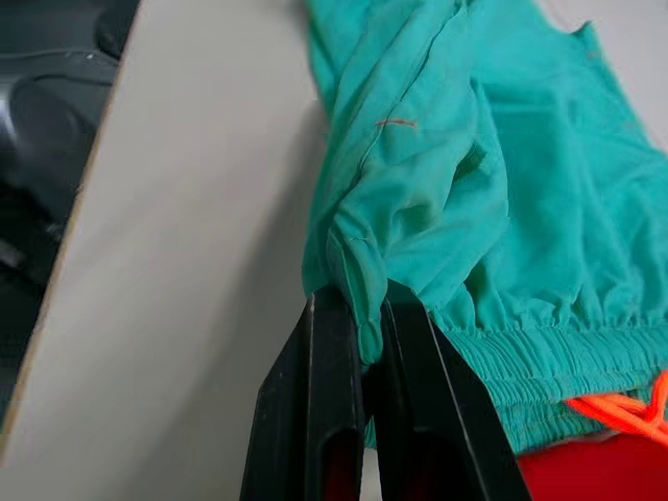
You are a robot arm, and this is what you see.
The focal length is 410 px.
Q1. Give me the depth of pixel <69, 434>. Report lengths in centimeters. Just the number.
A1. 11.7

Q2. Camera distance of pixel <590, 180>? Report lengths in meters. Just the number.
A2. 0.198

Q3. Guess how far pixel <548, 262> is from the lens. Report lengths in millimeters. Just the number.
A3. 152

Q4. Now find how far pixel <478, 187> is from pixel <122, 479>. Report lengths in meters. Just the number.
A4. 0.145

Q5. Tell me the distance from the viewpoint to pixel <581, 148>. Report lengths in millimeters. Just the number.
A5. 213

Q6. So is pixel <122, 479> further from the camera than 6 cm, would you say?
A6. yes

